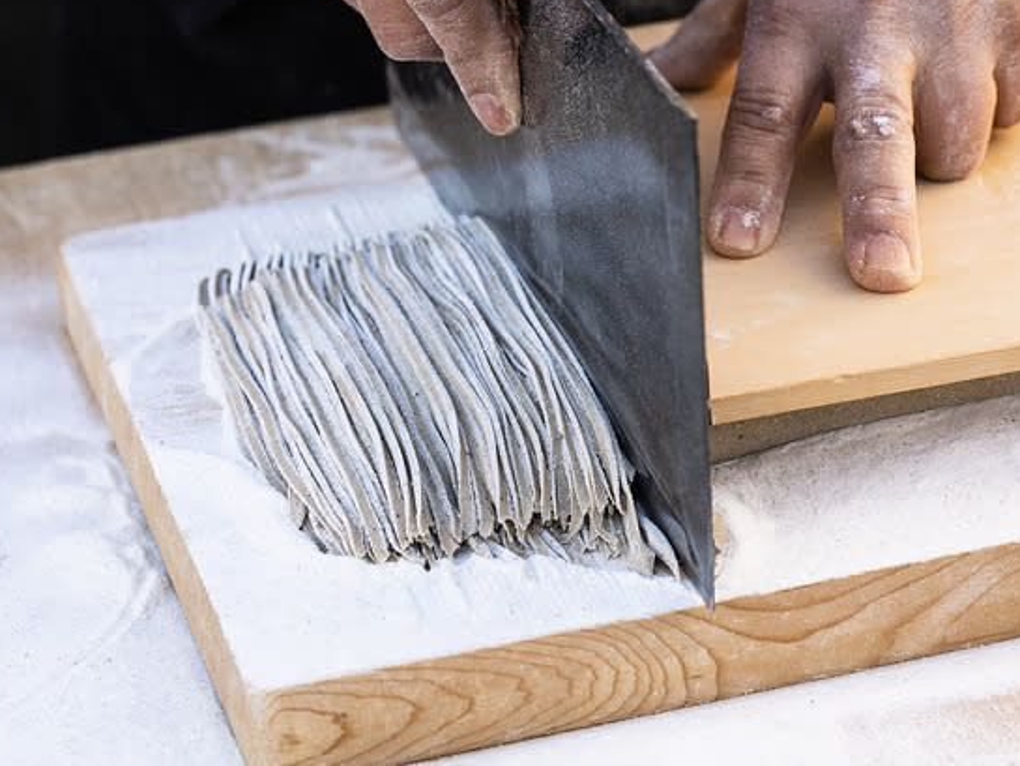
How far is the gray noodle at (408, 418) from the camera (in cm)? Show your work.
Edge pixels: (199, 287), (678, 571)
Real size ~ 12.9 cm
Size in the image = sqrt((678 - 199)**2 + (571 - 287)**2) = 557 px
Focal length ~ 3590 px
Depth = focal length * real size / size in the image = 3590 * 12.9 / 557 = 83.1 cm
